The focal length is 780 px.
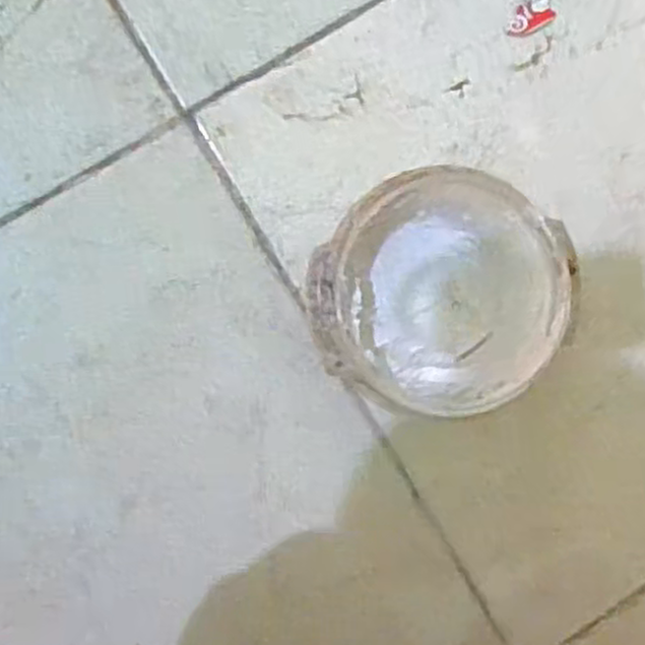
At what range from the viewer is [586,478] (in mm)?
515

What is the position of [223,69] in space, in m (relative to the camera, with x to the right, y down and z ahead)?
(-0.056, -0.144, 0.450)

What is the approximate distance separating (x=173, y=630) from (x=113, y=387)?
0.491 ft

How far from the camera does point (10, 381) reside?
0.440 metres

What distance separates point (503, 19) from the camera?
1.571ft

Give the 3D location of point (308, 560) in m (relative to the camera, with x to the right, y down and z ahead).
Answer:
(-0.009, 0.145, 0.473)

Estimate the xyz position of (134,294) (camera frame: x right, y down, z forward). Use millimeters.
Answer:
(-109, -16, 452)

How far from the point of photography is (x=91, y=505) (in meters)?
0.456

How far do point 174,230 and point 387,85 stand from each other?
151mm

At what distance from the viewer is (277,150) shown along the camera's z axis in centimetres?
45.9

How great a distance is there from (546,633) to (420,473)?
5.60 inches

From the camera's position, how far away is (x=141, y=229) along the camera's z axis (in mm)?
450

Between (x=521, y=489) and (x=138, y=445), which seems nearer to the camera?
(x=138, y=445)

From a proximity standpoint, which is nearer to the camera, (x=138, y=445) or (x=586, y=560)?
(x=138, y=445)

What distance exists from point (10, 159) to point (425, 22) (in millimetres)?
253

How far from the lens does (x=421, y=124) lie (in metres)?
0.469

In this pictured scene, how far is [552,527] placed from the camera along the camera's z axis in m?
0.511

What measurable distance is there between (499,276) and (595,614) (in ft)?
0.794

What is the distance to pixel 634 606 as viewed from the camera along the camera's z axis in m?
0.522

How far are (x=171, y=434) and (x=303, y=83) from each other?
220 millimetres
